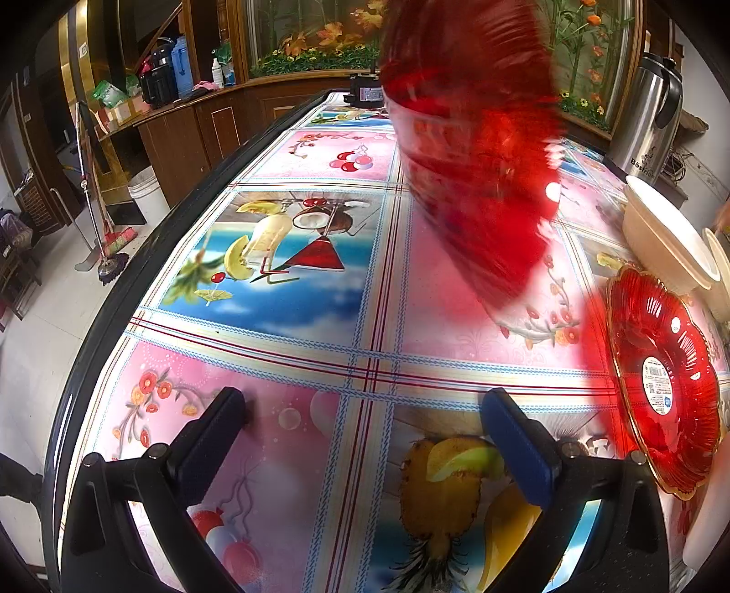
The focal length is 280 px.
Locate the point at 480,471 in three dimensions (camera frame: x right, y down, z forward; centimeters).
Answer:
(4.8, 6.8, 9.4)

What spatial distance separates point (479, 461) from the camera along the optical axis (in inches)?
3.82

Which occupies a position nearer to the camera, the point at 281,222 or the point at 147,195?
the point at 281,222

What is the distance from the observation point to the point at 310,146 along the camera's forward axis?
26.5 cm

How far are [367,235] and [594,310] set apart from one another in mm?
164

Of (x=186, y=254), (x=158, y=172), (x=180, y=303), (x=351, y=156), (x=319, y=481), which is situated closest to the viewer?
(x=319, y=481)

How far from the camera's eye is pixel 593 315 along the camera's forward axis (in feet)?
0.458

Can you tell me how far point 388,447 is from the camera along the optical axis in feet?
0.336

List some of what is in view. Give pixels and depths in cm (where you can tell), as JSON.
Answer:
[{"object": "cream bowl", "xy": [662, 237]}, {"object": "red ribbed bowl", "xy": [475, 151]}, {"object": "bench", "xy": [292, 309], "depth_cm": 14.1}, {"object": "red scalloped plate", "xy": [662, 383]}, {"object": "steel flask", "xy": [648, 118]}]

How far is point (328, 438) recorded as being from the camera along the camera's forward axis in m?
0.104

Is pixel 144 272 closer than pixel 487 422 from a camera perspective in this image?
No

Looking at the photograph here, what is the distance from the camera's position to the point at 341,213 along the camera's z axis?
18.8cm

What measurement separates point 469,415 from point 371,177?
0.196m

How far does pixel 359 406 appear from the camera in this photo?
0.370 feet

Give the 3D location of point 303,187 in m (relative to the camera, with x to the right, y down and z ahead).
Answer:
(-0.050, -0.098, 0.211)

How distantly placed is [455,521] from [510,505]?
0.083 ft

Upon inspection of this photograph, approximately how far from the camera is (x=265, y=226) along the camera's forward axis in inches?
7.11

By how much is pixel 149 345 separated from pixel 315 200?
0.499ft
